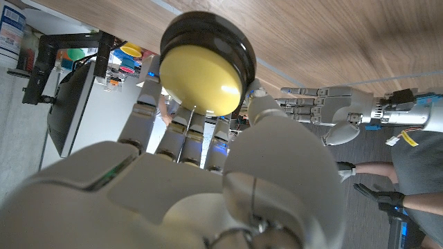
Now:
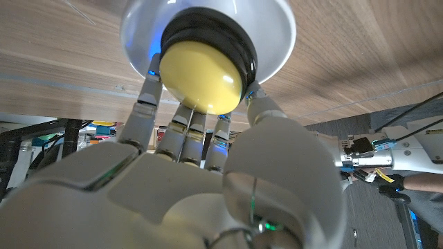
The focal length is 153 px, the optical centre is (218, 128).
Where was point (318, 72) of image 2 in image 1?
[374, 15]
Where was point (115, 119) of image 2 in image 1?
[146, 44]
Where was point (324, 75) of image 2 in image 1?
[379, 22]
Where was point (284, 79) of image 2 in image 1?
[333, 19]
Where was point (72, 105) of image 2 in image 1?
[112, 11]
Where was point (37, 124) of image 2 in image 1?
[73, 33]
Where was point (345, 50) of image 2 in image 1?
out of view
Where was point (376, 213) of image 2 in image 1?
[368, 211]
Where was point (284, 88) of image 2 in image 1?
[328, 35]
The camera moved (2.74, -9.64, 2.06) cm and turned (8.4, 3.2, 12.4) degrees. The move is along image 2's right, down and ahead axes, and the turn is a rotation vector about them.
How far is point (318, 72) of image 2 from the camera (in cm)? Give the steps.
Same point in image 1: (374, 15)
Lens distortion: small, but non-square pixels can throw off triangulation
Depth ≈ 29.0 cm
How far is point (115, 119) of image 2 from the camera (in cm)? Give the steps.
Same point in image 1: (146, 44)
Lens distortion: small, but non-square pixels can throw off triangulation
Depth ≈ 50.4 cm
